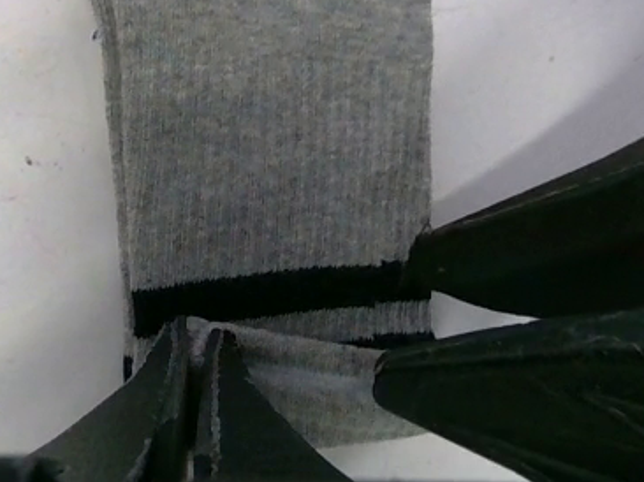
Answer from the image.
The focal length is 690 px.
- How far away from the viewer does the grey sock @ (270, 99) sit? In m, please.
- About 0.163 metres.
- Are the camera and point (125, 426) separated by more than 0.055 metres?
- Yep.
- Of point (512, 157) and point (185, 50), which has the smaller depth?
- Point (185, 50).
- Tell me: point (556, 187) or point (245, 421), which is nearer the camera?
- Point (245, 421).
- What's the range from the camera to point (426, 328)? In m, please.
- About 0.182 metres.
